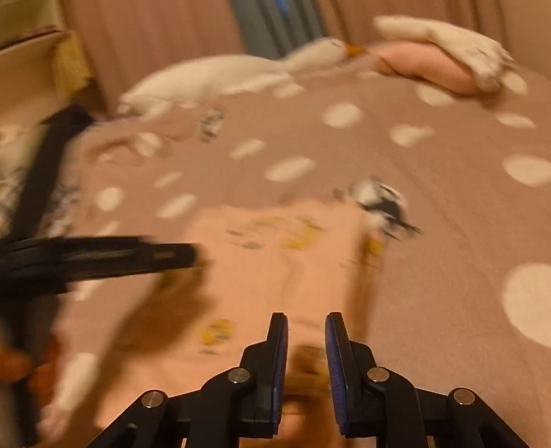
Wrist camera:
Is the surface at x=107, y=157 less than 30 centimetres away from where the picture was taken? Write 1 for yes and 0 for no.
0
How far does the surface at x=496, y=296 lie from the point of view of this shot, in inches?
5.5 inches
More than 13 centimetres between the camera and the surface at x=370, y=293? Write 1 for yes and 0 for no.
1
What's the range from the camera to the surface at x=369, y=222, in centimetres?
24.7 centimetres
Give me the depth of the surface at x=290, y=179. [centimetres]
38.2 centimetres
